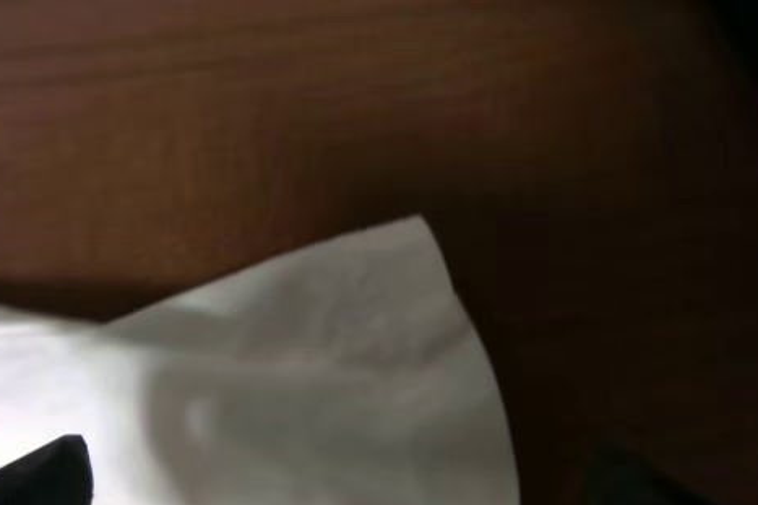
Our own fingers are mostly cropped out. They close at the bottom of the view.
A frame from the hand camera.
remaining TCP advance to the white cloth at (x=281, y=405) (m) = 0.031
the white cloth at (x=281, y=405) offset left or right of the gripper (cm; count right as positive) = -1.3
